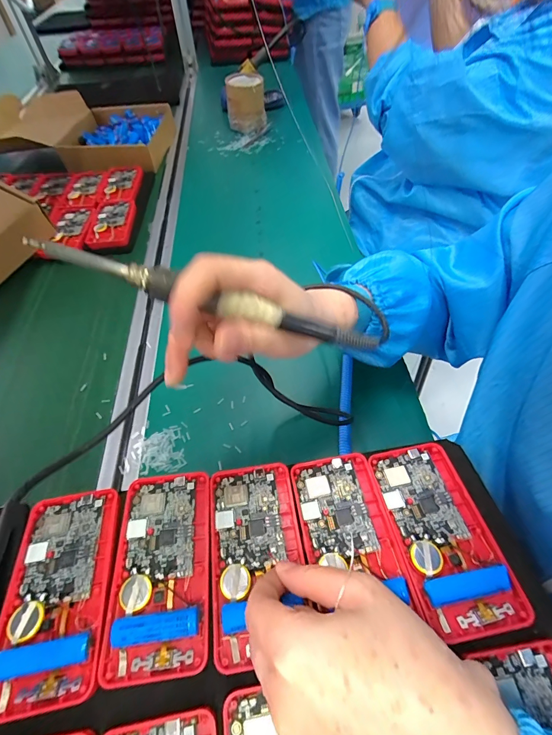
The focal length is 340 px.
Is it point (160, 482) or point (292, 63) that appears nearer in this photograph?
point (160, 482)

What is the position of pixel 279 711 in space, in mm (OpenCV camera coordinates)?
(1, 146, 143)

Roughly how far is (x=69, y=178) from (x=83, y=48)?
32.91 inches

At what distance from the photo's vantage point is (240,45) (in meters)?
1.044

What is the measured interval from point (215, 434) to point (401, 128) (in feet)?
1.744

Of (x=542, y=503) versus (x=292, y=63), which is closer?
(x=542, y=503)

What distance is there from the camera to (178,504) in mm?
256

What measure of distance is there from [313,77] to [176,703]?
1609mm

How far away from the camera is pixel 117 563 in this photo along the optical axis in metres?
0.228

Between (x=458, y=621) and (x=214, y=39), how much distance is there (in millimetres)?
1463

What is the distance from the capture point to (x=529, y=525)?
0.825 ft

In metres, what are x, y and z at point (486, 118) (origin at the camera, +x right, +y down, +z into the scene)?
(0.304, -0.361, 0.488)

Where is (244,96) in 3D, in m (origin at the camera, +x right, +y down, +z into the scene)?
(-0.068, -0.595, 0.741)

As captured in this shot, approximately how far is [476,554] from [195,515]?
196 millimetres

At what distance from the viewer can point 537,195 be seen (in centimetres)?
27.5

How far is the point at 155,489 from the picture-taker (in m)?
0.263

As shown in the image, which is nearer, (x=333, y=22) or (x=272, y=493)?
(x=272, y=493)

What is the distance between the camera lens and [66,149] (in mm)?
659

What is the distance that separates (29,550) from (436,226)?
0.759m

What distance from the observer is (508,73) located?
0.457 metres

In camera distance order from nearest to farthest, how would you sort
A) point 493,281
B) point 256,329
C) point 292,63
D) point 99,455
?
1. point 256,329
2. point 493,281
3. point 99,455
4. point 292,63

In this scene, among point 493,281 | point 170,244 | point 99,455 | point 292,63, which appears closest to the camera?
point 493,281

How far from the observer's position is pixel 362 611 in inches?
6.47
